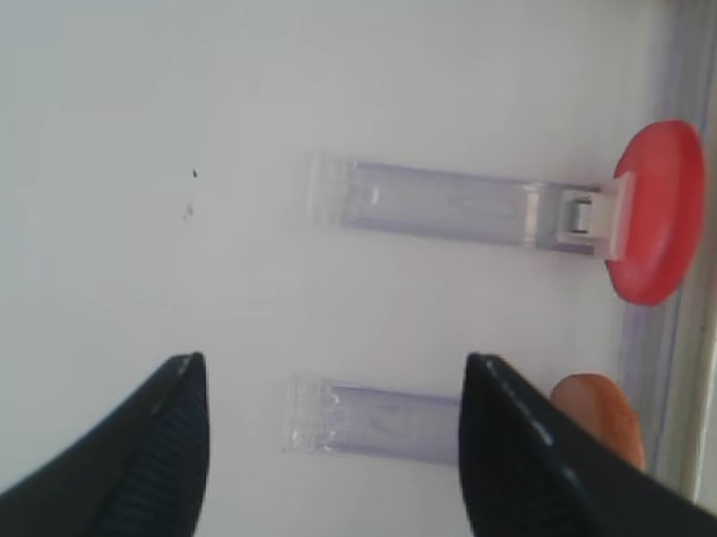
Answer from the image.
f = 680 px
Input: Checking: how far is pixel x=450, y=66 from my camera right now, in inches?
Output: 13.5 inches
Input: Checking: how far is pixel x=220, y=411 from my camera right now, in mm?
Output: 356 millimeters
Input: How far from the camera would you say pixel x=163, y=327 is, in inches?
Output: 13.9 inches
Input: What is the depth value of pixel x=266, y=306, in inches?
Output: 13.9 inches
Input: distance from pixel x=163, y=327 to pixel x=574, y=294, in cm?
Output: 21.1 centimeters
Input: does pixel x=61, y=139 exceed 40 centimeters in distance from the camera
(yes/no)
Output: no
